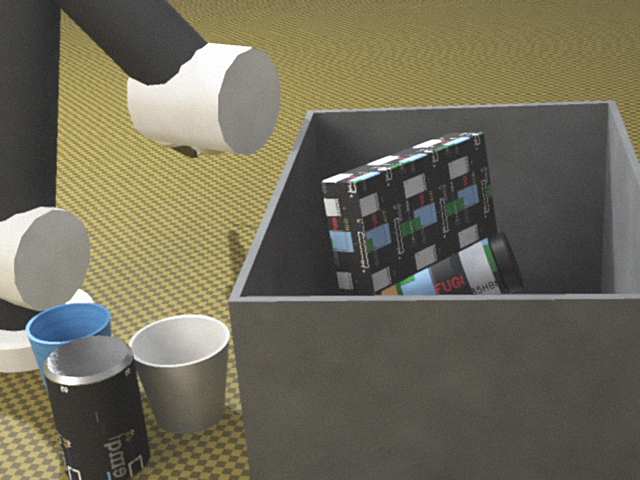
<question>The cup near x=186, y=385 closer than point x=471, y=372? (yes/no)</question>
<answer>no</answer>
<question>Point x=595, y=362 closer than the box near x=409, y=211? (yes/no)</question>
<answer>yes</answer>
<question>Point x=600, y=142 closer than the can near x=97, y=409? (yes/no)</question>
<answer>no</answer>
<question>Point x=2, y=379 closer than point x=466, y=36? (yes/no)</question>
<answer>yes</answer>
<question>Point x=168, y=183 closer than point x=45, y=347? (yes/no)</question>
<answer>no</answer>
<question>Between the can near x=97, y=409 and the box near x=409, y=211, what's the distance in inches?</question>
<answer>11.8 inches</answer>
